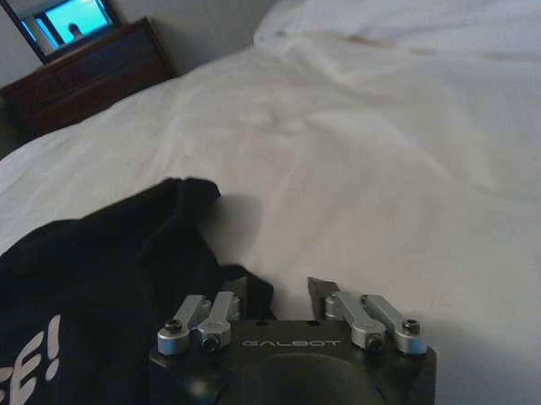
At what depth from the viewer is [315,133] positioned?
392 mm

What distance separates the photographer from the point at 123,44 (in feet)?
8.00

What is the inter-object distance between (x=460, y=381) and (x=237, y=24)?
3.25 metres

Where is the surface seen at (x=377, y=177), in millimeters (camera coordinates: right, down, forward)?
(89, -21, 298)

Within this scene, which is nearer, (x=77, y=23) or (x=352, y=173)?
(x=352, y=173)

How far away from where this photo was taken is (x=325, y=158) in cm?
34.8

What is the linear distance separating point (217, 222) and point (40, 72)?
2724 millimetres

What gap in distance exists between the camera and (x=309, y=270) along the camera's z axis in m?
0.24

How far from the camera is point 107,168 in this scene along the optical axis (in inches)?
23.27

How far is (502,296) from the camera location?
0.19 metres

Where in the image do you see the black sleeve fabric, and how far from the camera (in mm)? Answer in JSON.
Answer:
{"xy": [112, 260], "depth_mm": 315}

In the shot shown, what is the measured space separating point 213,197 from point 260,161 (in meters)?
0.08

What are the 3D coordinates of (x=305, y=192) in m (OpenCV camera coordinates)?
(0.031, -0.009, 0.316)

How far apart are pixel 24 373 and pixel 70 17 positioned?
3.17 meters

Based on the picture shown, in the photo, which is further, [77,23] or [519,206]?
[77,23]

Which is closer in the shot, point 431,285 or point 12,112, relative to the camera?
point 431,285

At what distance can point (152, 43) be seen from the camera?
2.48 meters

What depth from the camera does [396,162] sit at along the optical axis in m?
0.30
